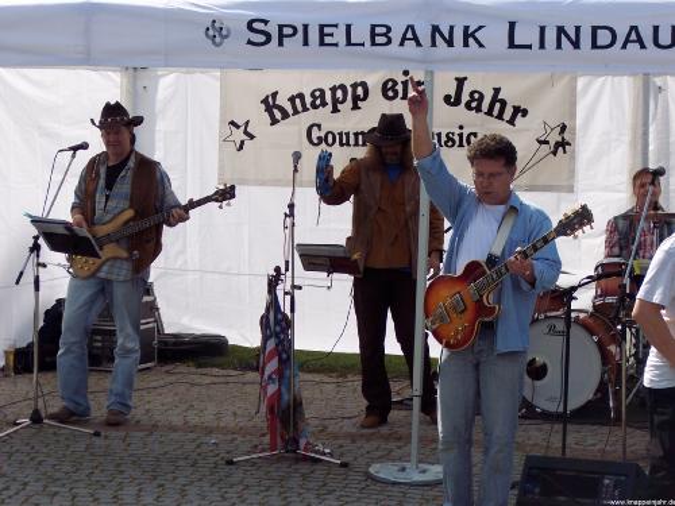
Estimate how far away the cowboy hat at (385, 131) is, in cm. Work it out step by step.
Opposite edges: (365, 133), (410, 133)
True size ≈ 25.9 cm
Size in the image = 410 - 365 = 45 px
Focal length ≈ 2290 px
Distance = focal length · true size / size in the image = 2290 · 25.9 / 45 = 1318.0 cm
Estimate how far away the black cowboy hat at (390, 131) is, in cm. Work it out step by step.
Opposite edges: (365, 133), (410, 133)
True size ≈ 25.8 cm
Size in the image = 410 - 365 = 45 px
Distance = focal length · true size / size in the image = 2290 · 25.8 / 45 = 1312.9 cm
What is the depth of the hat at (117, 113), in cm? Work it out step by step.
Opposite edges: (90, 120), (144, 118)
True size ≈ 30.9 cm
Size in the image = √((144 - 90)² + (120 - 118)²) = 54 px
Distance = focal length · true size / size in the image = 2290 · 30.9 / 54 = 1310.4 cm
